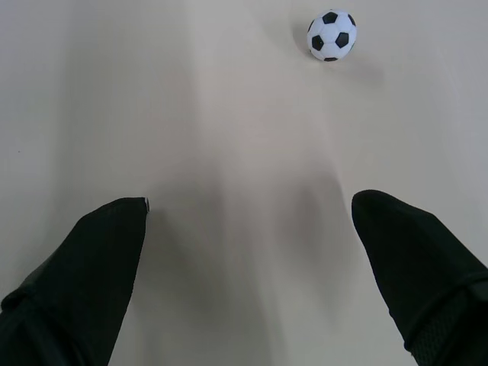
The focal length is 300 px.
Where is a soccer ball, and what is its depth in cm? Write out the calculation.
Pixel: (332, 35)
Endpoints: (307, 32), (355, 39)
Size in pixels = √((355 − 307)² + (39 − 32)²) = 49 px
Actual size ≈ 2.0 cm
Distance = focal length × actual size ÷ size in pixels = 300 × 2.0 ÷ 49 = 12.2 cm
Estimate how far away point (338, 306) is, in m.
0.10
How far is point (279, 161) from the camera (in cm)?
11.7
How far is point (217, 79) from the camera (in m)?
0.12
